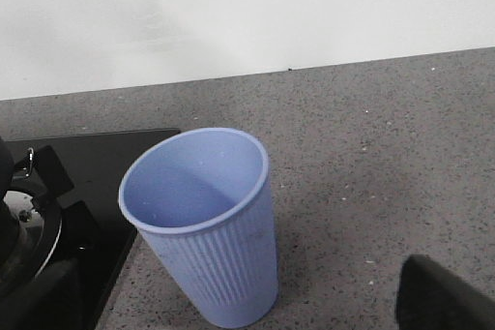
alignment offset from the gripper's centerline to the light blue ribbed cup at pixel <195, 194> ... left: 2.8 cm; down: 5.2 cm
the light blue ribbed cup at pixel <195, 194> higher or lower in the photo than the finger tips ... higher
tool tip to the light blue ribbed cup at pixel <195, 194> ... 18.5 cm
